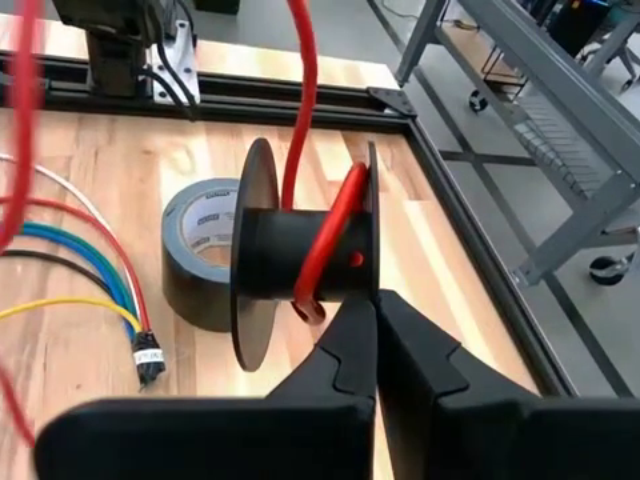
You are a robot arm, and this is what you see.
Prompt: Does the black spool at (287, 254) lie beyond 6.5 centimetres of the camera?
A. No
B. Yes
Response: B. Yes

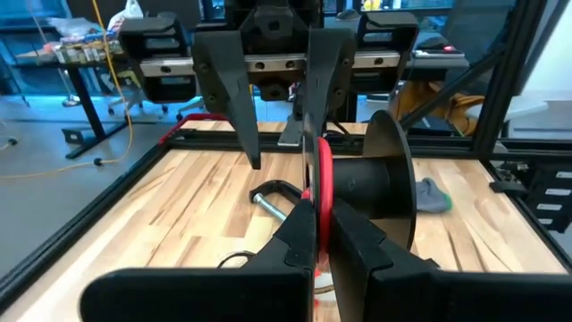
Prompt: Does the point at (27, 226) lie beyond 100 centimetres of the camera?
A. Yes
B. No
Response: A. Yes

